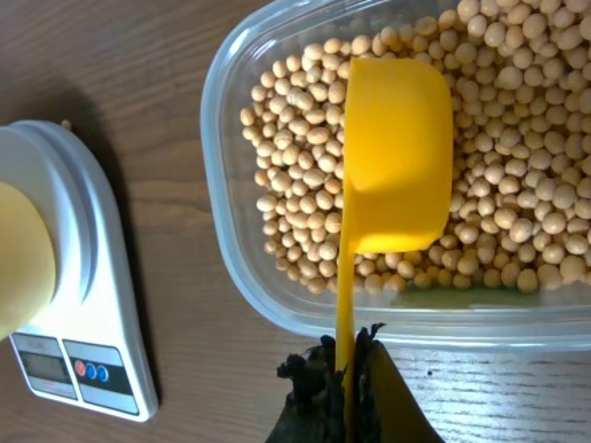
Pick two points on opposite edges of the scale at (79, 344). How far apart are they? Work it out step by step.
Actual span: about 22.0 cm
Opposite edges: (22, 120), (102, 412)
Apparent span = sqrt((102 - 22)^2 + (412 - 120)^2) = 303 px
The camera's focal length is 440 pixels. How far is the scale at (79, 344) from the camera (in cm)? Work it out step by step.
Distance from the camera = focal length * actual span / apparent span = 440 * 22.0 / 303 = 31.9 cm
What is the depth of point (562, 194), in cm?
13.1
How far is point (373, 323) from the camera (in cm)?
15.1
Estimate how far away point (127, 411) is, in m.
0.311
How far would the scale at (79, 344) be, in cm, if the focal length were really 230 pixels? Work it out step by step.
Distance from the camera = focal length * actual span / apparent span = 230 * 22.0 / 303 = 16.7 cm
